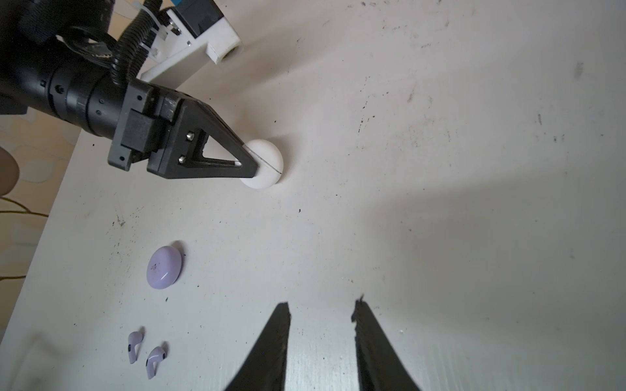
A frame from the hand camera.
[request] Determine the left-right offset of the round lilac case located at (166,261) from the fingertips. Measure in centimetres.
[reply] About 18.8 cm left, I think.
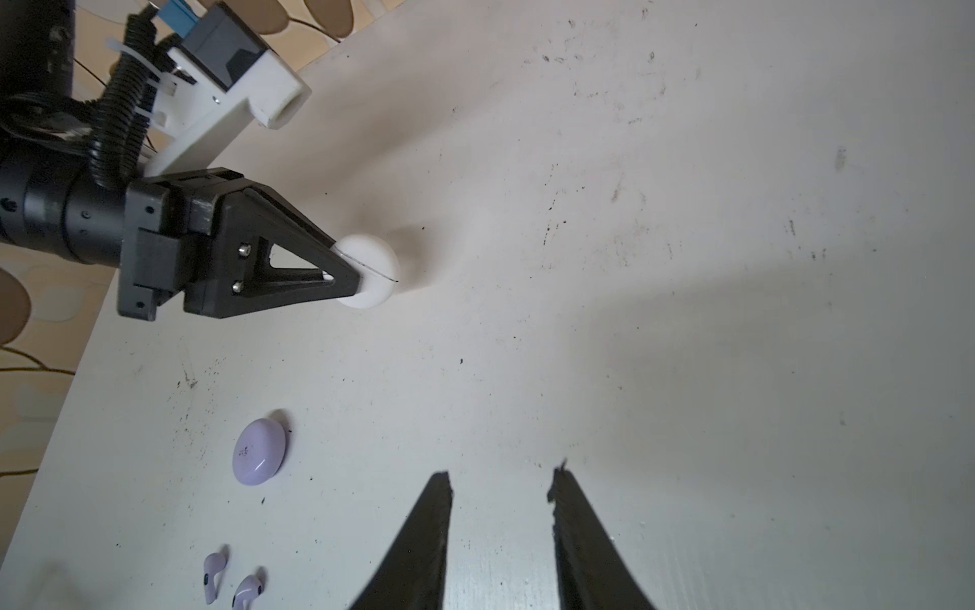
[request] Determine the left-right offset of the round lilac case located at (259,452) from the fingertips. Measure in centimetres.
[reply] About 19.2 cm left, I think.
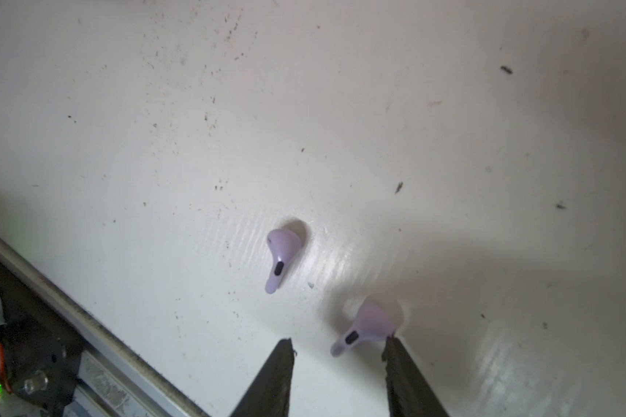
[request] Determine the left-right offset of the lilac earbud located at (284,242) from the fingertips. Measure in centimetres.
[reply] About 2.2 cm left, I think.
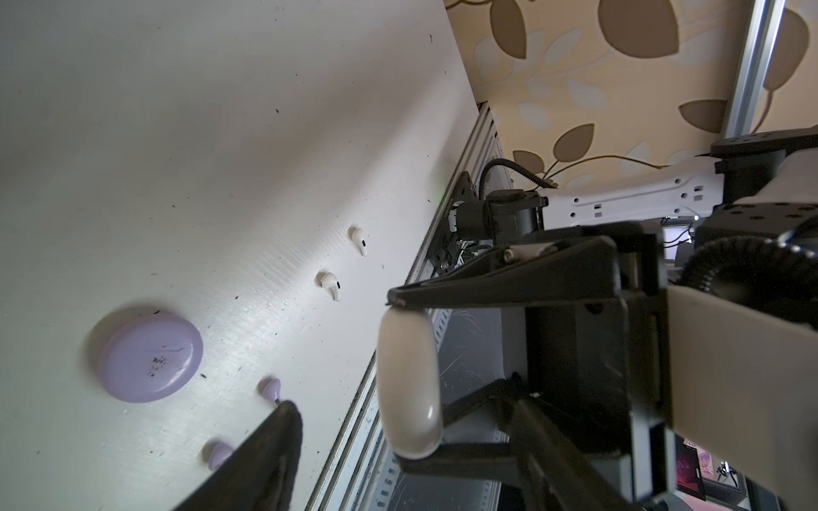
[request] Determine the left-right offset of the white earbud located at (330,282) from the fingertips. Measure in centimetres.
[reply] About 7.6 cm left, I think.
